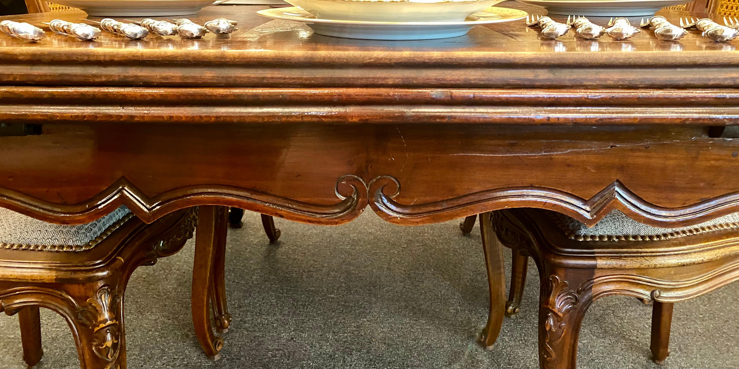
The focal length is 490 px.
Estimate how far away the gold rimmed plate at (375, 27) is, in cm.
48.7
